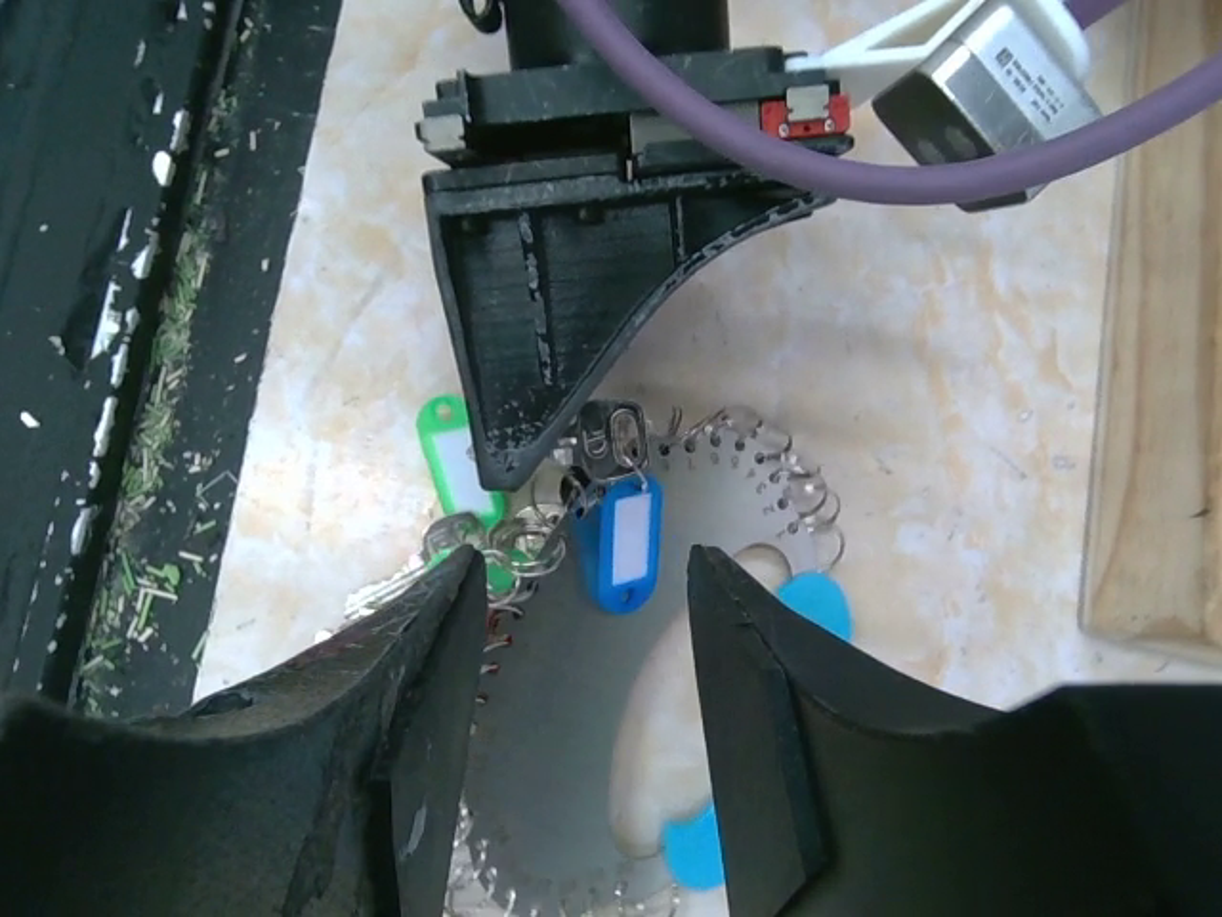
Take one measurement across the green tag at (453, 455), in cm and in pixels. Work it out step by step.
True size ≈ 4.6 cm
Edges: (430, 400), (483, 526)
Size in the image = √((483 − 430)² + (526 − 400)²) = 137 px
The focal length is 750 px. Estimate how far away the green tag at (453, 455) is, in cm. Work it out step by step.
Distance from the camera = focal length × true size ÷ size in the image = 750 × 4.6 ÷ 137 = 25.2 cm
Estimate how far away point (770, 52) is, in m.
0.159
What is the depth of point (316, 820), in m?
0.067
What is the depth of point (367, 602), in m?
0.249
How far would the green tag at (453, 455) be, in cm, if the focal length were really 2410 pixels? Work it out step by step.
Distance from the camera = focal length × true size ÷ size in the image = 2410 × 4.6 ÷ 137 = 80.9 cm
